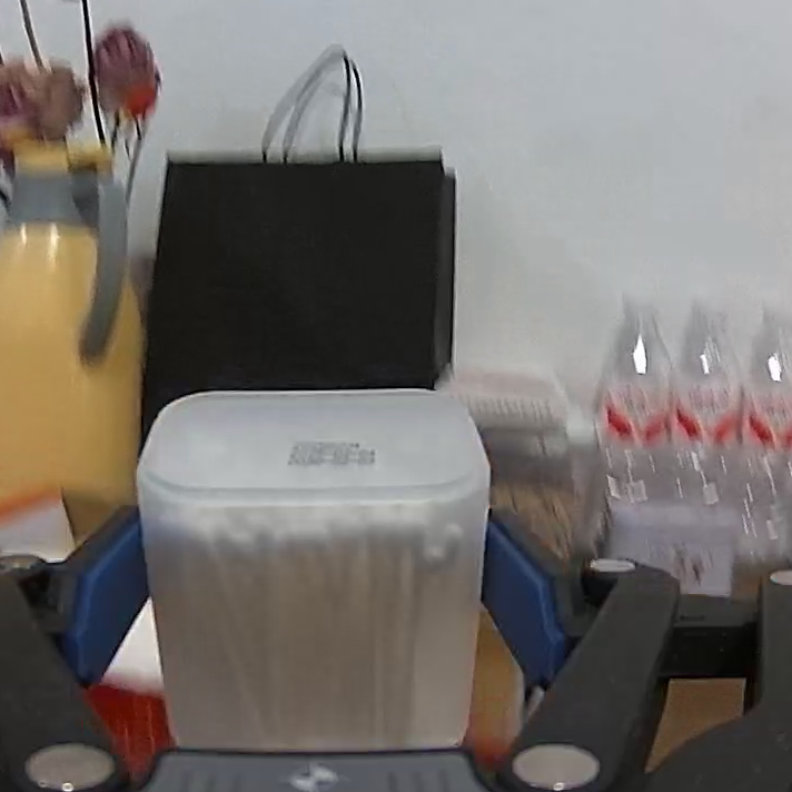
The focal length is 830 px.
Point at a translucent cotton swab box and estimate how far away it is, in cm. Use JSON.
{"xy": [313, 562], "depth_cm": 11.0}
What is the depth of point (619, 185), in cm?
67.0
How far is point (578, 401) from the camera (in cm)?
68.1
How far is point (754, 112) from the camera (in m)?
0.64
